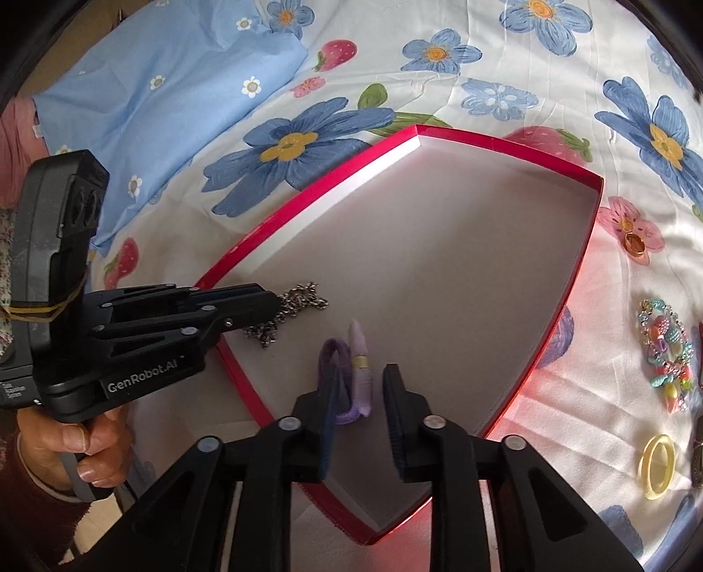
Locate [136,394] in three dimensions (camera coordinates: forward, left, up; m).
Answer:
(0.071, 0.081, -0.034)

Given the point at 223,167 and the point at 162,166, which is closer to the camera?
the point at 223,167

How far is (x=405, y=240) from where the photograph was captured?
0.191m

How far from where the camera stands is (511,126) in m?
0.248

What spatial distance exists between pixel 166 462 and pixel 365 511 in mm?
141

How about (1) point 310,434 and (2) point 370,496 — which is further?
(2) point 370,496

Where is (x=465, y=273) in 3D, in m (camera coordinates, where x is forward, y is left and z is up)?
(0.161, -0.068, 0.018)

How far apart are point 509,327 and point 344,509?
121 millimetres

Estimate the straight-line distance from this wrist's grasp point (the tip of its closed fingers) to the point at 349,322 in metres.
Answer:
0.045

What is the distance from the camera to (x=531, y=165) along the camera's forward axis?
0.189 metres

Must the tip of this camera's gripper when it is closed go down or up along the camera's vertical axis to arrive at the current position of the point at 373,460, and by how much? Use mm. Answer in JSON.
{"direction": "down", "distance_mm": 39}

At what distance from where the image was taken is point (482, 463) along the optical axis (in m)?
0.063

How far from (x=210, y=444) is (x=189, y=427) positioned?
0.117 m

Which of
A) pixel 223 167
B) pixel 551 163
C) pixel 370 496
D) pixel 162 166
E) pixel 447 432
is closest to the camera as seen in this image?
pixel 447 432

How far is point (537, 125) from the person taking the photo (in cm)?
23.0

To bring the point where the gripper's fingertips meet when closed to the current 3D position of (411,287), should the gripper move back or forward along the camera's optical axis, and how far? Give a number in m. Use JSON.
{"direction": "forward", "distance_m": 0.037}

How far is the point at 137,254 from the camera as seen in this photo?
1.010ft

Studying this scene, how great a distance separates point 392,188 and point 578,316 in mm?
188

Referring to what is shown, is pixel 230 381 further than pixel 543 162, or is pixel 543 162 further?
pixel 543 162

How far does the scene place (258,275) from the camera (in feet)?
0.707

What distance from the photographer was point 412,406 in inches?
3.41

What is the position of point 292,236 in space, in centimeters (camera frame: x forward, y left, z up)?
(23.3, 5.6, 5.8)

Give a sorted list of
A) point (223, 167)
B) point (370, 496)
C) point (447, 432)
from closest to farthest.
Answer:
point (447, 432), point (370, 496), point (223, 167)

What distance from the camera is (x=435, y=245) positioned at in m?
0.181

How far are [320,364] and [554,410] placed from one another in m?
0.129

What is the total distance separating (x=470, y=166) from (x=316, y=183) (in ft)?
0.483

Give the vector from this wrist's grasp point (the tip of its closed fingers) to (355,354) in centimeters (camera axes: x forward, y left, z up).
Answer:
(0.3, 0.1, 1.1)
